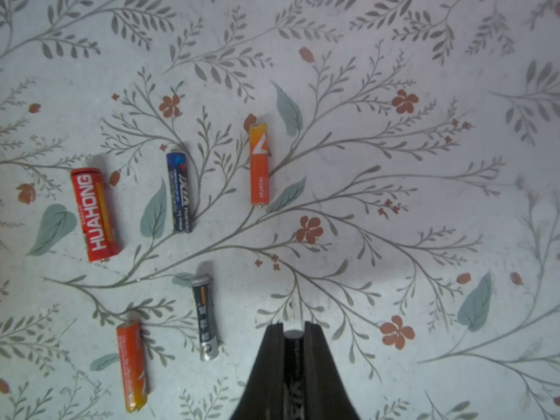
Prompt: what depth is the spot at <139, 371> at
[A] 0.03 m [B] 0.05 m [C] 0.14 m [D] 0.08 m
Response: C

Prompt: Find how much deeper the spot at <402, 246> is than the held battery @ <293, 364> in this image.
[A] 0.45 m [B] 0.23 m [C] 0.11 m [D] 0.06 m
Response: D

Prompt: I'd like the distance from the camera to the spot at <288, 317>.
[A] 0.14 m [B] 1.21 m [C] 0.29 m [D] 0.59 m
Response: A

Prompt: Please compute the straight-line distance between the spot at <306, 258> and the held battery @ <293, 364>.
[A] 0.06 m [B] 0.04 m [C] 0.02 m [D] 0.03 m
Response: A

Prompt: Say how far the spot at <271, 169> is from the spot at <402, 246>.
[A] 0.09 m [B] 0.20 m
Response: A

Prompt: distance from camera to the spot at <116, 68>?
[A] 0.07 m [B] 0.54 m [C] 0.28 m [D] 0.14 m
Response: D

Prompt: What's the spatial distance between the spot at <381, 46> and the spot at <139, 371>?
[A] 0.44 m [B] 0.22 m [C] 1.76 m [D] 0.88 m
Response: B

